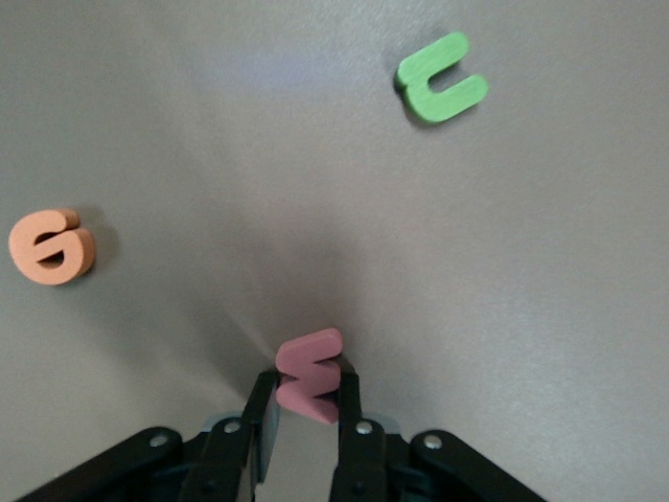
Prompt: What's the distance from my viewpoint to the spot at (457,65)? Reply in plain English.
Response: The depth of the spot at (457,65) is 0.136 m.

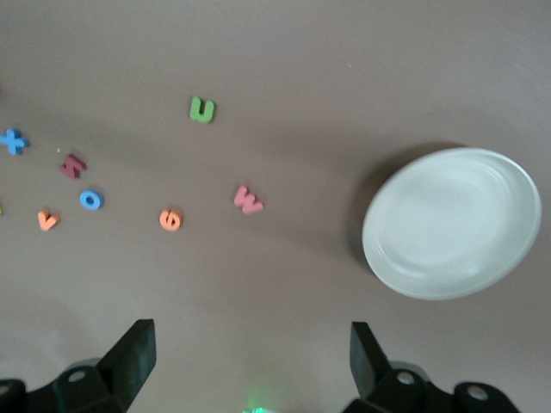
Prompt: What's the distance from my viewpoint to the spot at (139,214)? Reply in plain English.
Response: The depth of the spot at (139,214) is 0.421 m.

